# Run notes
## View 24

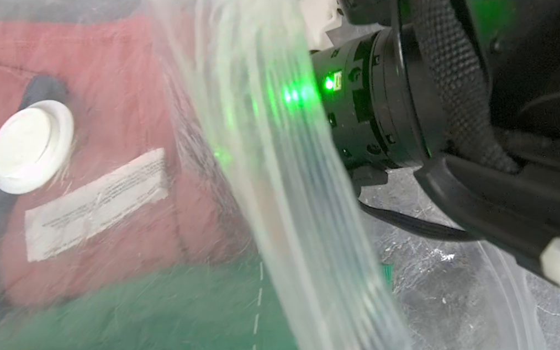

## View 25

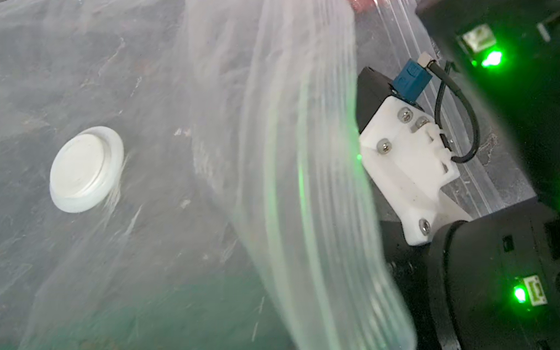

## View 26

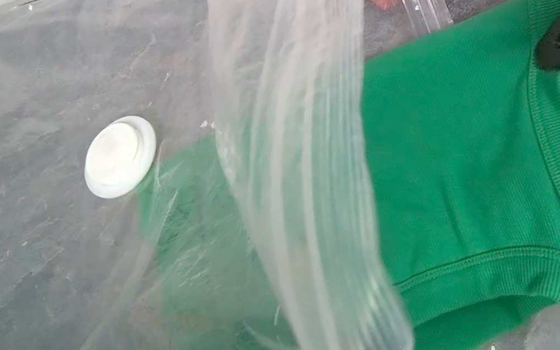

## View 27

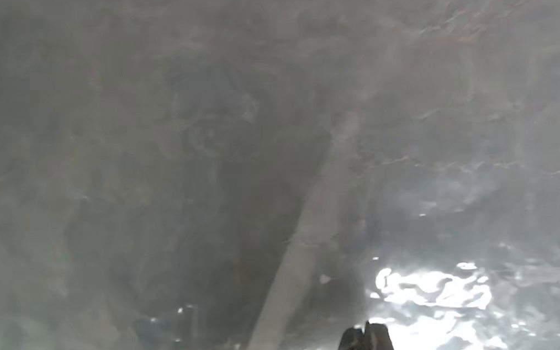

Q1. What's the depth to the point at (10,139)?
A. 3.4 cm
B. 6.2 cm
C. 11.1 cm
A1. C

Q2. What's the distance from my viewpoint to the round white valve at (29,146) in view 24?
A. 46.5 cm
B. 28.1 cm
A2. B

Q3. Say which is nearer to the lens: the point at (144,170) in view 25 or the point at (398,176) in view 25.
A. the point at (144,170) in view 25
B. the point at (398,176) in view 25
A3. B

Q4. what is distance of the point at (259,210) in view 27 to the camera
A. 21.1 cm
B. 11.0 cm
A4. B

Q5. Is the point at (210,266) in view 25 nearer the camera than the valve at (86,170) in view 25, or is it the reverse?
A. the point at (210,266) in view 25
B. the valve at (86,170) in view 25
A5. A

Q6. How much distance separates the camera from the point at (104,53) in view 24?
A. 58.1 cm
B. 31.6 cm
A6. B

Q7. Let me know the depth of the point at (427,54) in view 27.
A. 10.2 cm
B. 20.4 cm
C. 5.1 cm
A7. A

